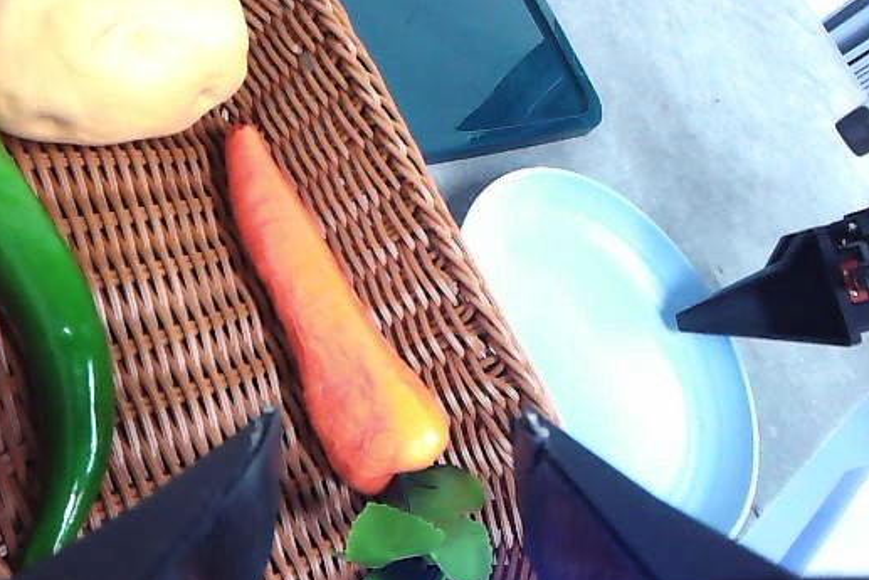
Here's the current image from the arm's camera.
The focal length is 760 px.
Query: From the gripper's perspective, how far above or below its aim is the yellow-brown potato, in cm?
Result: 6.0 cm up
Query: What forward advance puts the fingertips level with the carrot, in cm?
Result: 12.4 cm
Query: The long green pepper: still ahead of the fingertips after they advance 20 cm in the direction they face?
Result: nope
